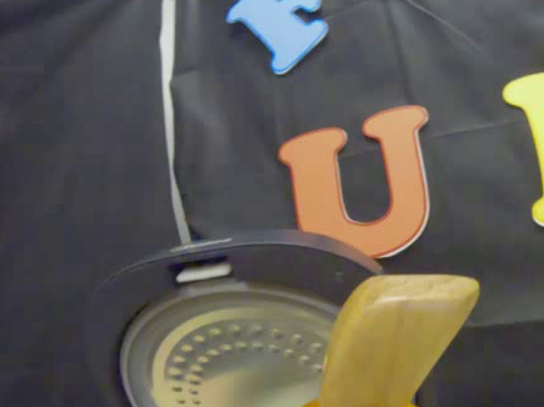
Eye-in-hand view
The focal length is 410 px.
Is point (226, 261) nearer to the point the photo was taken from than point (131, 210)? (Y/N)
Answer:
Y.
Determine whether point (224, 310) is positioned farther from the camera than point (303, 99). (Y/N)
Answer:
N.
Depth estimate for point (290, 66), please.
Answer:
82.5 centimetres.
What's the distance from my viewpoint to point (60, 63)?
Answer:
92.5 centimetres.
I'd like the distance from the camera to point (169, 187).
Answer:
89.9 centimetres.
how far point (303, 99) from point (60, 63)
Answer:
69.2 centimetres.
